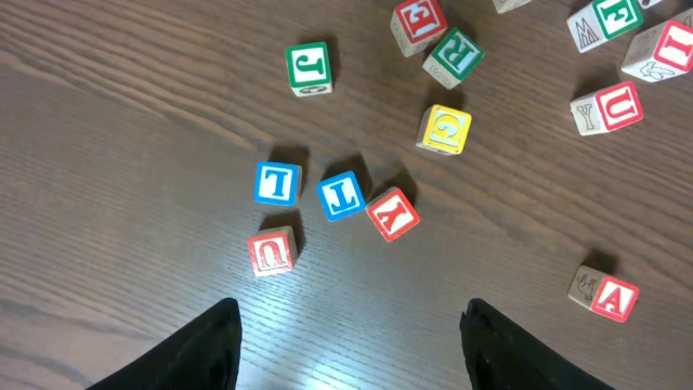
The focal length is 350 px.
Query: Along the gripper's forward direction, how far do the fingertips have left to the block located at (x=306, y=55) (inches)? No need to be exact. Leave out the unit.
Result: 8
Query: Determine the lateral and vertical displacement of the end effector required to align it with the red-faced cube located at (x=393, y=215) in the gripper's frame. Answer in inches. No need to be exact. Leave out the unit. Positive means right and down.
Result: 1, 2
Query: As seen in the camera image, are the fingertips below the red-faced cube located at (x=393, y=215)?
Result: yes
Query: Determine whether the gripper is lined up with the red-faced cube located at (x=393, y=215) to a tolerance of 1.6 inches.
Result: no
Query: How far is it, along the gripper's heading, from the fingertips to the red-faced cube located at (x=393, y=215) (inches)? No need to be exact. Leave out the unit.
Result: 6
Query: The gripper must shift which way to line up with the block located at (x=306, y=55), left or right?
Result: left
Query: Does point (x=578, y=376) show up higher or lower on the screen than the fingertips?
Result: lower
